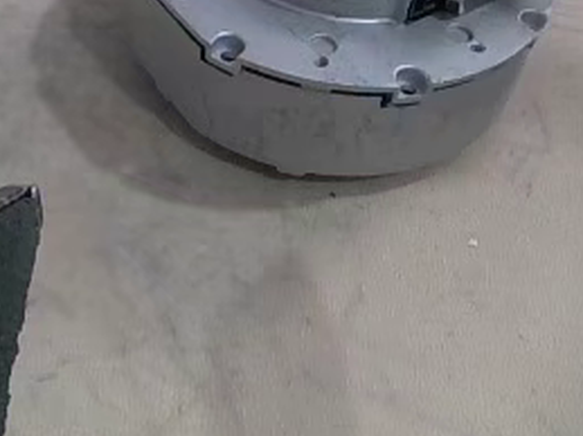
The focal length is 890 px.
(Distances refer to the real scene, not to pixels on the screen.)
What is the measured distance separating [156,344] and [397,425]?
0.046 metres

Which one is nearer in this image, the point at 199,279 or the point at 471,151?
the point at 199,279

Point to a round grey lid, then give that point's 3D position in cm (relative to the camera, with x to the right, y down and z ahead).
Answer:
(309, 37), at (0.4, -3.5, 17.1)

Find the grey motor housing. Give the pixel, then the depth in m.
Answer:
[286, 129], 0.174 m

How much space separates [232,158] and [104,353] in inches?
2.07

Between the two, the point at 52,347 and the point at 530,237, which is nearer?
the point at 52,347

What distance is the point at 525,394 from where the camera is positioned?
17.0 cm

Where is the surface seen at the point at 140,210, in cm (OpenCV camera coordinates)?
(-3.1, -0.2, 18.3)

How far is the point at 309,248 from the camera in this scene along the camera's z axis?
0.602ft

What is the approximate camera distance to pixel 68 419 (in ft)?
0.510

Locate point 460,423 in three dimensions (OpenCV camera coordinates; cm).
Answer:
(3.0, 3.7, 16.5)

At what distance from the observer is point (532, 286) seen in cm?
18.5

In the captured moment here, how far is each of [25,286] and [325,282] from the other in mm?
85

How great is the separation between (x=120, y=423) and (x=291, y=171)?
0.061 meters

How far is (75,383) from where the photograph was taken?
0.523 feet

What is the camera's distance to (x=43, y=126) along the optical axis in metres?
0.192

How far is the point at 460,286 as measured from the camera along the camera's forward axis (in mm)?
182

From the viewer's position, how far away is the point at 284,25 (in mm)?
172
